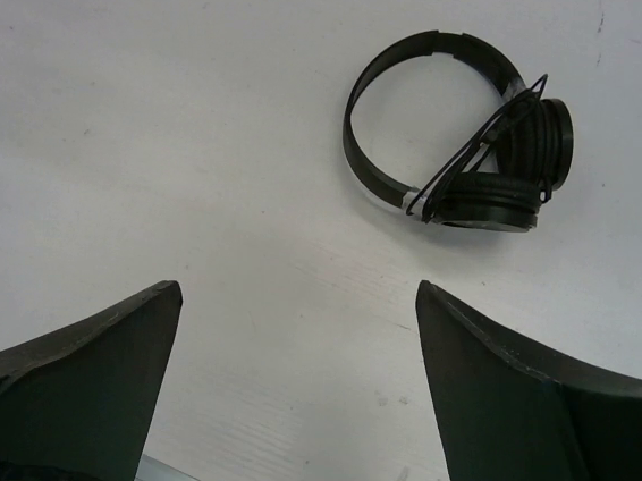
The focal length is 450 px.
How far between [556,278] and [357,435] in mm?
192

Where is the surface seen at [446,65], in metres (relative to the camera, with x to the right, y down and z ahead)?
(0.107, -0.150, 0.381)

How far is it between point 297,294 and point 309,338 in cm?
3.4

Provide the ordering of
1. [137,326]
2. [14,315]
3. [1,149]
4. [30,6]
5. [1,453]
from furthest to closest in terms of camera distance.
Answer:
[30,6] > [1,149] > [14,315] > [137,326] > [1,453]

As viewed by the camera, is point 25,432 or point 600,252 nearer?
point 25,432

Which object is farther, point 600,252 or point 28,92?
point 28,92

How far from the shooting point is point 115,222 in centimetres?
34.9

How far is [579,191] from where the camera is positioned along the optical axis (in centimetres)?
35.8

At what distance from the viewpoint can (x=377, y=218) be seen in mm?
351

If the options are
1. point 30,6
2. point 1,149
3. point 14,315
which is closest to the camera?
point 14,315

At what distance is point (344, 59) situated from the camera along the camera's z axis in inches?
15.00

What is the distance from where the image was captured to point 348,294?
338 millimetres

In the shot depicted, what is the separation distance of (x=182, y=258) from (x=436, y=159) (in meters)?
0.217

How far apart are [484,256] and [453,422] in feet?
0.826

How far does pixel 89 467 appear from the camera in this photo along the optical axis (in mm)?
91

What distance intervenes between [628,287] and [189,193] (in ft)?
1.150

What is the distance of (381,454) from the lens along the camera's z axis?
12.37 inches

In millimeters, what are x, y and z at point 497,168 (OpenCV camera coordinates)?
(141, -57, 356)

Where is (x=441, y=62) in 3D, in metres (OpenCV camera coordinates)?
(0.103, -0.152, 0.381)

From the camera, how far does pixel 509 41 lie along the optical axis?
0.386 meters

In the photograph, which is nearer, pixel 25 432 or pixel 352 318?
pixel 25 432

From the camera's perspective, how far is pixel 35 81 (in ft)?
1.228

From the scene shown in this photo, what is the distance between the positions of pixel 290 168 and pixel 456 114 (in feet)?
0.477
